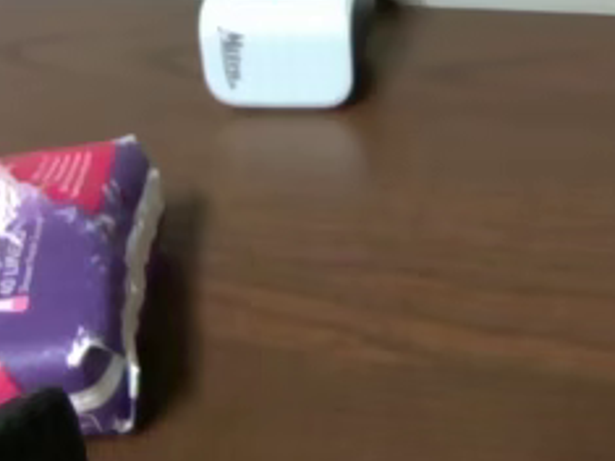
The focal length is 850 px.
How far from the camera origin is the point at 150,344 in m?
0.364

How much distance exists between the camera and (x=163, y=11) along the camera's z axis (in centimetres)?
65.0

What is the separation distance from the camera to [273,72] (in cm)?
48.3

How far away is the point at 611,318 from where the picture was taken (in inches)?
13.04

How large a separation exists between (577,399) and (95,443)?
171mm

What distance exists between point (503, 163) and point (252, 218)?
5.04 inches

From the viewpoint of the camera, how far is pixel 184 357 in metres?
0.354

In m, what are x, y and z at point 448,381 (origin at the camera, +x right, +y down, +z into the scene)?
(0.054, 0.056, 0.321)

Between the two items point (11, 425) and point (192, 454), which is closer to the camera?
point (11, 425)

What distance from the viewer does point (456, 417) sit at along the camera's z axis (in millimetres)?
307

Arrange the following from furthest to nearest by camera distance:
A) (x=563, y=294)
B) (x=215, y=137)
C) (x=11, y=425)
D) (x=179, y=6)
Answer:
(x=179, y=6) > (x=215, y=137) > (x=563, y=294) > (x=11, y=425)

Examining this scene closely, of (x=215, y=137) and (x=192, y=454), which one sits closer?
(x=192, y=454)

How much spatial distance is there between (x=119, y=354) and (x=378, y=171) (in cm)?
18.0

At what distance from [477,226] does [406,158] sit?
0.070 metres

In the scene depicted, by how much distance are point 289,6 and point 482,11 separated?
18.2 cm

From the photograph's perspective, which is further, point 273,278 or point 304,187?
point 304,187

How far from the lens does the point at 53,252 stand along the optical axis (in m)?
0.323

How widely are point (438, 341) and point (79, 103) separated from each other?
30.0 centimetres

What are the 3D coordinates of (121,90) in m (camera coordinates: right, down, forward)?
(-0.110, -0.087, 0.552)

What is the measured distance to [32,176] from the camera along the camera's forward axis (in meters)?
0.358

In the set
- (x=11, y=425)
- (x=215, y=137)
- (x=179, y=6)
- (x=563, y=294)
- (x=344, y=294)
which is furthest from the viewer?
(x=179, y=6)

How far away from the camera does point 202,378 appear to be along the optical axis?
34.5cm

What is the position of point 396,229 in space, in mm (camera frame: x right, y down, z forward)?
(43, -1, 399)
